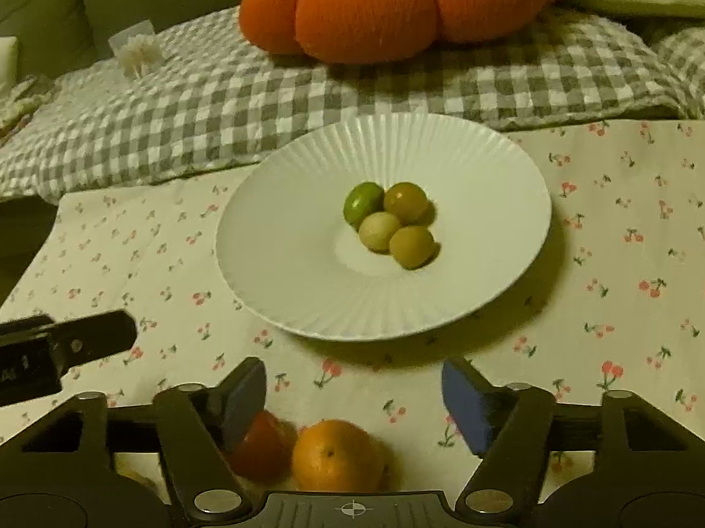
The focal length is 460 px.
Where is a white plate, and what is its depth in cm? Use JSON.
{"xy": [290, 258], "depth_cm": 29.7}
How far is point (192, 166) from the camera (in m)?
0.438
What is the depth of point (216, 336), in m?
0.291
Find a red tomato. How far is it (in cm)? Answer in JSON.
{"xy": [262, 454], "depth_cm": 20.2}
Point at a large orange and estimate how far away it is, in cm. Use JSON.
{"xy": [335, 457], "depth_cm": 18.4}
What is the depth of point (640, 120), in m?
0.322
